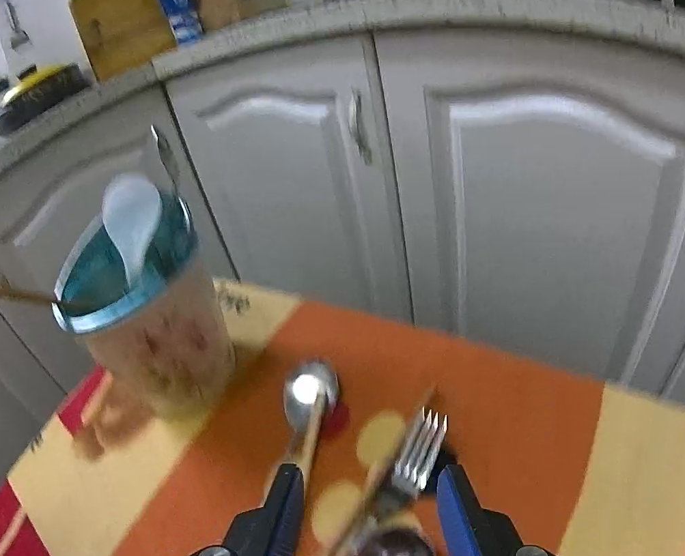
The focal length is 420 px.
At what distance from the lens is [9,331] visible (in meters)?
0.541

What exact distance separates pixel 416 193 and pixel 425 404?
377 millimetres

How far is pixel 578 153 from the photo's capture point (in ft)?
1.337

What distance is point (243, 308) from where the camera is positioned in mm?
397

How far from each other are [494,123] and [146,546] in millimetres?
527

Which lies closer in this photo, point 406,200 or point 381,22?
point 381,22

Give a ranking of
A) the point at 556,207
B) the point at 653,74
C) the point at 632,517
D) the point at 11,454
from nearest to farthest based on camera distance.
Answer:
the point at 632,517 → the point at 653,74 → the point at 556,207 → the point at 11,454

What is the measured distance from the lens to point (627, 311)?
0.473m

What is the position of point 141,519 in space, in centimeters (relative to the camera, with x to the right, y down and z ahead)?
(-14.5, 15.9, 23.3)

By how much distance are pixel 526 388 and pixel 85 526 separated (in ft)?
1.126

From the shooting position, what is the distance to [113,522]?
234 mm

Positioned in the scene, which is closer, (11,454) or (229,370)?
(229,370)

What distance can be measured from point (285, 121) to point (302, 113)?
0.039 metres

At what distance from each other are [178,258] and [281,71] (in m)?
0.423

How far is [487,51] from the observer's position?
0.400 metres

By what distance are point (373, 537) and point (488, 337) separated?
20.73 inches

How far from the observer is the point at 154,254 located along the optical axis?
0.311 meters

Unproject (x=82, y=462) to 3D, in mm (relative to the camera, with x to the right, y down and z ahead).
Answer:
(-225, 143, 284)

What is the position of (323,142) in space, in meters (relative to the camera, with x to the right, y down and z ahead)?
(-0.029, -0.205, 0.609)

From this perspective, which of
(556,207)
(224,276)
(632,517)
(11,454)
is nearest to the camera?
(632,517)

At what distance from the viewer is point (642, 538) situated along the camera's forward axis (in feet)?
0.517

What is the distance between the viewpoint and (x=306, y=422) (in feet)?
0.888

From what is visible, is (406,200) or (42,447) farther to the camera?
(406,200)
